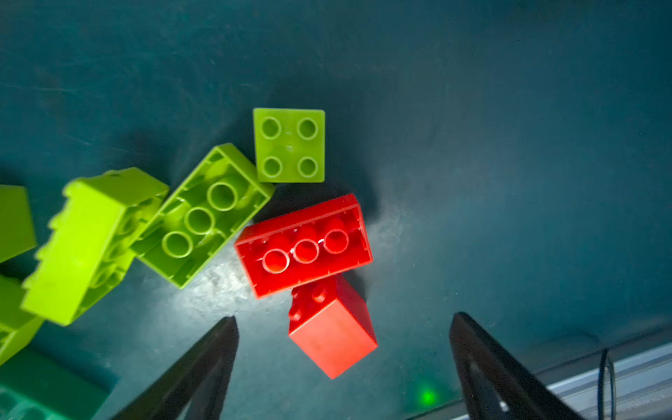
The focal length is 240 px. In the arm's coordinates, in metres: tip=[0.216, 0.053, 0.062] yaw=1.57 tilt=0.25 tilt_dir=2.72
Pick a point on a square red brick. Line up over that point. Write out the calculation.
Square red brick: at (333, 334)
Where the gripper would land: (338, 297)
Offset right in the image ≈ -0.003 m
Offset up in the image ≈ -0.020 m
Image right, in the arm's axes = (cos(yaw), sin(yaw)) = (cos(1.57), sin(1.57)) = (0.001, 1.000)
Image up, in the arm's axes = (-sin(yaw), cos(yaw)) = (-1.000, 0.001)
Move = offset right × image right + offset up × image up = -0.003 × (0.001, 1.000) + (-0.020) × (-1.000, 0.001) = (0.020, -0.003) m
Target = tip + move = (0.216, 0.053) + (0.020, -0.003) = (0.236, 0.050) m
Length of the move = √(0.020² + (-0.003)²) = 0.02022 m
Already lined up (within 0.02 m)? 0.02022 ≥ 0.02, so no
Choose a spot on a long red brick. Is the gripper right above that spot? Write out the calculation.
Long red brick: at (303, 245)
Where the gripper would land: (338, 297)
Offset right in the image ≈ -0.018 m
Offset up in the image ≈ 0.024 m
Image right, in the arm's axes = (cos(yaw), sin(yaw)) = (cos(1.57), sin(1.57)) = (0.001, 1.000)
Image up, in the arm's axes = (-sin(yaw), cos(yaw)) = (-1.000, 0.001)
Move = offset right × image right + offset up × image up = -0.018 × (0.001, 1.000) + 0.024 × (-1.000, 0.001) = (-0.024, -0.018) m
Target = tip + move = (0.216, 0.053) + (-0.024, -0.018) = (0.192, 0.035) m
Length of the move = √((-0.024)² + (-0.018)²) = 0.030 m
Lined up (within 0.02 m)? 0.030 ≥ 0.02, so no
